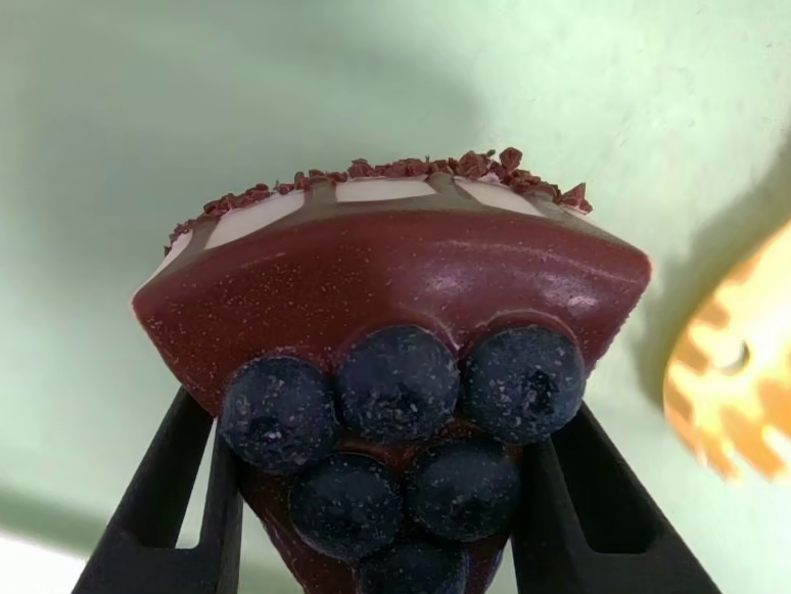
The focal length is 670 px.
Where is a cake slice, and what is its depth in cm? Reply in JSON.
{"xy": [401, 408], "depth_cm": 9.0}
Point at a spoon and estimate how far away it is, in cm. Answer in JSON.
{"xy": [782, 349], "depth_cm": 15.6}
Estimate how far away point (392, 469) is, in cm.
10.2
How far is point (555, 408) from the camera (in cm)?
9.1
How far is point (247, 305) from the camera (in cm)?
9.4
